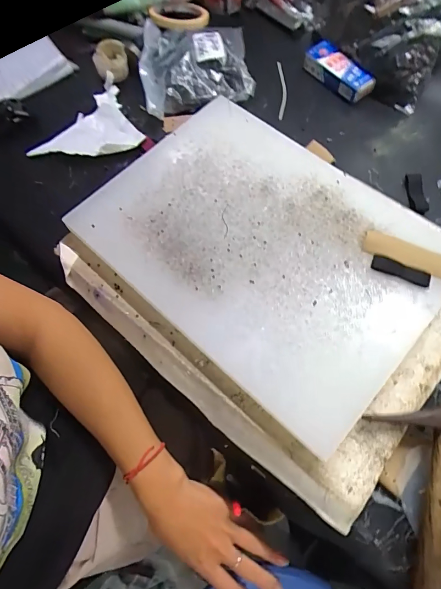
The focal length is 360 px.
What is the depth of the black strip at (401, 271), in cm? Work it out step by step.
Opposite edges: (371, 261), (430, 282)
Physical size ≈ 6.2 cm
Apparent size = √((430 − 371)² + (282 − 261)²) = 63 px
Distance from the camera = focal length × physical size / apparent size = 360 × 6.2 / 63 = 35.4 cm
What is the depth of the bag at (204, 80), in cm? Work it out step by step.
Opposite edges: (140, 79), (253, 79)
Physical size ≈ 17.4 cm
Apparent size = 253 − 140 = 113 px
Distance from the camera = focal length × physical size / apparent size = 360 × 17.4 / 113 = 55.4 cm
